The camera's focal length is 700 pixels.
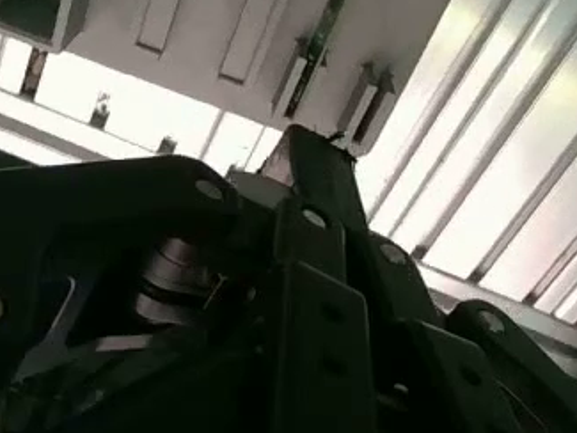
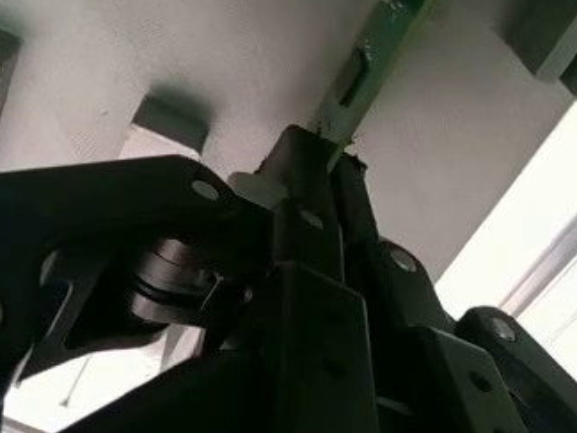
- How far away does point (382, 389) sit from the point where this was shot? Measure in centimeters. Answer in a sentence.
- In this image, the depth of point (382, 389) is roughly 10.4 centimetres.
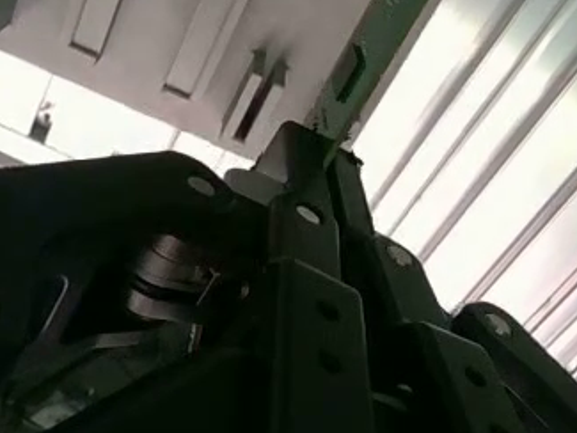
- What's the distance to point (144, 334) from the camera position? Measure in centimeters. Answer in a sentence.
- Looking through the camera, point (144, 334) is about 10.8 centimetres away.
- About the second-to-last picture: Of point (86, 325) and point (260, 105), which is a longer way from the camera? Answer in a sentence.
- Given point (86, 325) and point (260, 105), the farther one from the lens is point (260, 105).
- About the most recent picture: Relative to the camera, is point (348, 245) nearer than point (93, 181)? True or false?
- False.
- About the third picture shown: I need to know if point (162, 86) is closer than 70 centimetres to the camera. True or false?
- True.
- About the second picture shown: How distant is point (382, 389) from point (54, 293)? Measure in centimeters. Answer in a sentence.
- Measured point to point, point (54, 293) and point (382, 389) are 4.9 centimetres apart.
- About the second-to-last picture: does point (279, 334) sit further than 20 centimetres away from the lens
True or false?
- False.
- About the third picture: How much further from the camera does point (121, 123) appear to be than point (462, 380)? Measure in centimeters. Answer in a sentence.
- From the camera, point (121, 123) is more distant than point (462, 380) by 24.1 centimetres.
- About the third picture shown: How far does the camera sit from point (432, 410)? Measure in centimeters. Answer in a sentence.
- The z-distance from the camera to point (432, 410) is 8.9 centimetres.
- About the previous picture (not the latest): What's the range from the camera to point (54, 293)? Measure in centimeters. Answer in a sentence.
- From where the picture was taken, point (54, 293) is about 9.4 centimetres away.
